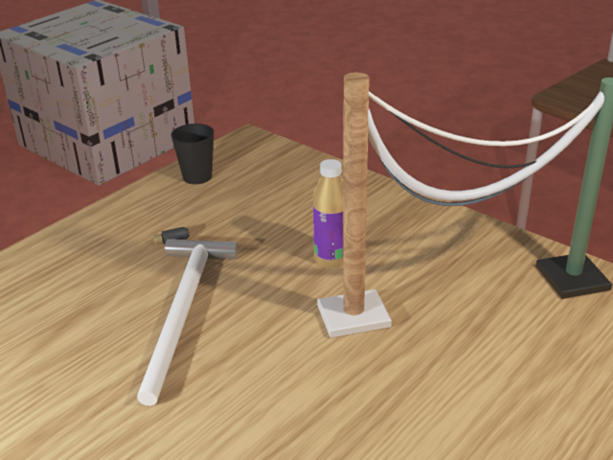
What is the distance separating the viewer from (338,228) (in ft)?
4.001

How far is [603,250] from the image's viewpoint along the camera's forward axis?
2473mm

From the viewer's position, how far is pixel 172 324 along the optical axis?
111.8 cm

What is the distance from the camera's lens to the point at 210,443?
0.976m

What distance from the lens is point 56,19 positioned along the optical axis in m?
2.980

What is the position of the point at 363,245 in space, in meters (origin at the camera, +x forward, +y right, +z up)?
(1.081, 0.075, -0.021)

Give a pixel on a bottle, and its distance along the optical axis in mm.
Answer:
[329,216], 1205 mm

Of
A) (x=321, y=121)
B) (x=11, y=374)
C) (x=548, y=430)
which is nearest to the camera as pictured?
(x=548, y=430)

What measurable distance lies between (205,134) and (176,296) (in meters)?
0.405

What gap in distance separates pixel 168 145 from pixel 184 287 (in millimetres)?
1928

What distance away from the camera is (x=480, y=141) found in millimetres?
1047

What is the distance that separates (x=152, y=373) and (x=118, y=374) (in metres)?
0.064

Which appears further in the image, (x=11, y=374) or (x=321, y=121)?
(x=321, y=121)

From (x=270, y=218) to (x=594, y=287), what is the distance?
520 mm

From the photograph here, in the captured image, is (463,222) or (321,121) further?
(321,121)

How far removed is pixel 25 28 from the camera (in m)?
2.914

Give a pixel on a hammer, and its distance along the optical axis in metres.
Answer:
[180,307], 1.149 metres

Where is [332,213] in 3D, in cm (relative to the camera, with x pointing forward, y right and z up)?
(120.2, 3.8, 2.4)

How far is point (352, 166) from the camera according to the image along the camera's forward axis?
1.009 m
